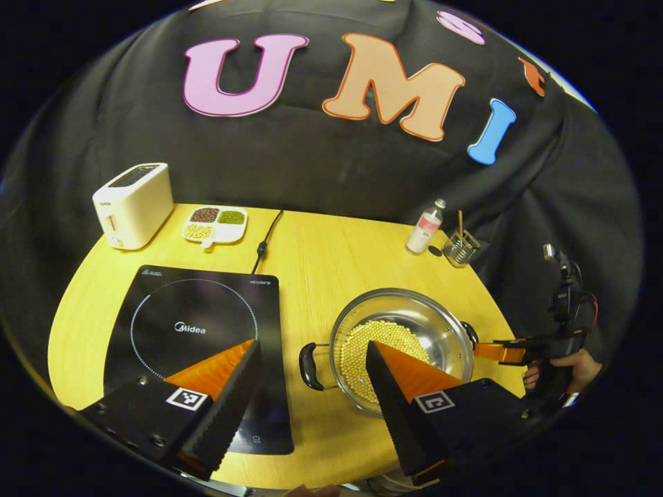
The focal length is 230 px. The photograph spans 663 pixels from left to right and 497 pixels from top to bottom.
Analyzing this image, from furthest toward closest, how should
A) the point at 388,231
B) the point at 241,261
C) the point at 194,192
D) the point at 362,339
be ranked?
the point at 388,231 > the point at 194,192 > the point at 241,261 > the point at 362,339

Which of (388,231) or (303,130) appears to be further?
(388,231)

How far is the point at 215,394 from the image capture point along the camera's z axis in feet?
0.225

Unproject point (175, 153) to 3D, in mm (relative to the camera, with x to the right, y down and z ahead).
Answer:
(-413, -297, 433)

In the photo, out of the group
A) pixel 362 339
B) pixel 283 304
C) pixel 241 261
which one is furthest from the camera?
pixel 241 261

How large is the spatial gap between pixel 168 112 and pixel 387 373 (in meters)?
0.693

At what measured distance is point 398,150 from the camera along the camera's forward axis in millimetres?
517

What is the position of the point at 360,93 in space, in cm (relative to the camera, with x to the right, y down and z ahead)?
(7.5, -40.9, 39.0)

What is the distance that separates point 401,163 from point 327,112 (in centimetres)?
25.4

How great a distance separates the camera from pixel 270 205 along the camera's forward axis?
60.8 cm

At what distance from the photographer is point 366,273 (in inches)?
19.91

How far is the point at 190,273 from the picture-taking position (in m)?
0.317

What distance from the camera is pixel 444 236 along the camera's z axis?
761 millimetres

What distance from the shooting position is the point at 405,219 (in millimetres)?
711

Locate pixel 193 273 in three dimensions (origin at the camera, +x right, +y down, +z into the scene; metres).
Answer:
(-0.232, 0.048, 0.319)

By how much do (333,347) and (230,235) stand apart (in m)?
0.366

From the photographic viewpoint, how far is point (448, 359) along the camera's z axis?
0.321m

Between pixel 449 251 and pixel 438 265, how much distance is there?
80mm

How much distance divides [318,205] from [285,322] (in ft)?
1.313

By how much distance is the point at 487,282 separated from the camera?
873 millimetres

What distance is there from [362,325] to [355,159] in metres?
0.450

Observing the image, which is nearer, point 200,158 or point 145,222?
point 145,222

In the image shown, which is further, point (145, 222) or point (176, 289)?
point (145, 222)
